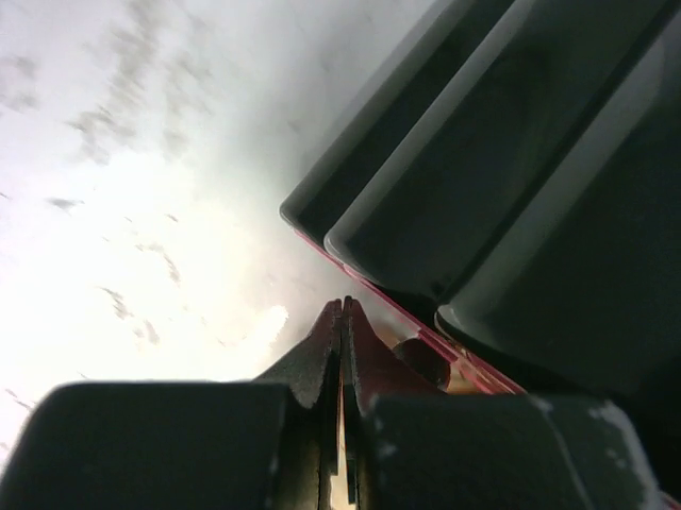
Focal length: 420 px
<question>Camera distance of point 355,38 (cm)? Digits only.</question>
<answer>18.7</answer>
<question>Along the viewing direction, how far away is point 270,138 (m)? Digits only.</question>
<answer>0.188</answer>
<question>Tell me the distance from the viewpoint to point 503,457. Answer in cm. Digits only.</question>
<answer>3.1</answer>
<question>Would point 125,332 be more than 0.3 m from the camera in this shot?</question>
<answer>no</answer>
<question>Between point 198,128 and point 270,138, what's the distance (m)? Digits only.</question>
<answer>0.031</answer>
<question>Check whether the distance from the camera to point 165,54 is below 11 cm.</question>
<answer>no</answer>
